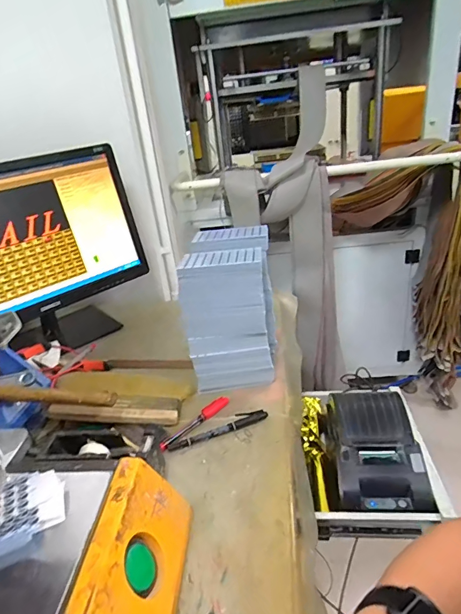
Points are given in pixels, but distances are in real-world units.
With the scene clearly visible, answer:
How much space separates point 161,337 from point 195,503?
1.368ft

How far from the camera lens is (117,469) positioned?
399 millimetres

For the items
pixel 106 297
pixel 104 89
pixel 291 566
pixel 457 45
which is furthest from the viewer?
pixel 457 45

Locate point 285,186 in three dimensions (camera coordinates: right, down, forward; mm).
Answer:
(147, -319, 1070)

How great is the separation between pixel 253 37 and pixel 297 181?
0.75m

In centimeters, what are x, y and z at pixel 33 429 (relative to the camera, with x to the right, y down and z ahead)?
(-28.7, 17.9, 58.9)

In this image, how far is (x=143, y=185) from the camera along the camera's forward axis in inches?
36.97

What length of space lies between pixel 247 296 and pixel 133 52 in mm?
638

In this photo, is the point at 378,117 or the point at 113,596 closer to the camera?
the point at 113,596

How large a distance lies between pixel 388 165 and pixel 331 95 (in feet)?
2.90

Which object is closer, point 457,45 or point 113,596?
point 113,596

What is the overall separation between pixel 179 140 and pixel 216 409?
0.95 m

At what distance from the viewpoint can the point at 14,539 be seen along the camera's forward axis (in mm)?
331

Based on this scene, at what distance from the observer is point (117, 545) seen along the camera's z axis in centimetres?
33.5

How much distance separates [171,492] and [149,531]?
0.172 ft

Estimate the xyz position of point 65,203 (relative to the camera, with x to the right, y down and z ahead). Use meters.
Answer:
(-0.316, -0.198, 0.771)

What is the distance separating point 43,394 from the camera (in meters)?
0.53

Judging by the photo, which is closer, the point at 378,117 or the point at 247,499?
the point at 247,499

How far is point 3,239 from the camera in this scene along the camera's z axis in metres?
0.71

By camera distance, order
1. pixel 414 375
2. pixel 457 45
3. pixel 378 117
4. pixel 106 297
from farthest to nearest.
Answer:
pixel 414 375, pixel 378 117, pixel 457 45, pixel 106 297

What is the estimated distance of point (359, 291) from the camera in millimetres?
1539

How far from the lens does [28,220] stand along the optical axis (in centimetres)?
73.3

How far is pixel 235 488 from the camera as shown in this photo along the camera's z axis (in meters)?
0.47
